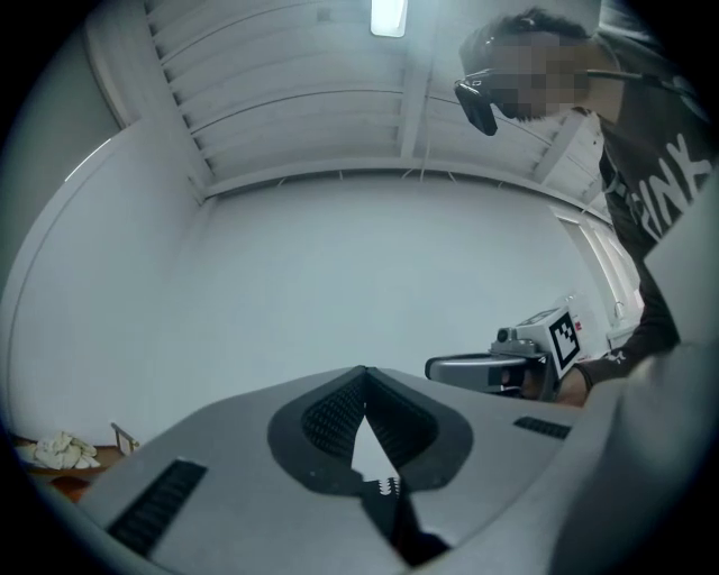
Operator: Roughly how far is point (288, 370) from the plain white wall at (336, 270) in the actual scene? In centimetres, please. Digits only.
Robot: 65
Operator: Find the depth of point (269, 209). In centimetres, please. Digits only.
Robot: 130
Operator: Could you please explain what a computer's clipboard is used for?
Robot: A clipboard temporarily holds text, images or files that you copy or cut so that you can paste them elsewhere.
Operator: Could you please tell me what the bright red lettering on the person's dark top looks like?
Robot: The lettering on the person's dark top is actually white or pale grey, not bright red.
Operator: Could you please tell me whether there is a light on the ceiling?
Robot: Yes, there is a bright light on the ceiling.
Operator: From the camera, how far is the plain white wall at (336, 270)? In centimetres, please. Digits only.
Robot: 106
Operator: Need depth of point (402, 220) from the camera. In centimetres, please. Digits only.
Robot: 125
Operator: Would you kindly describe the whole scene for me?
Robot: This is a wide, fisheye view of a room with pale walls and a beamed ceiling, with grey gripper jaws in the foreground. On the right, a person in a dark top leans in, near a device with a black-and-white square marker on it. Some crumpled pale cloth lies at the lower left.
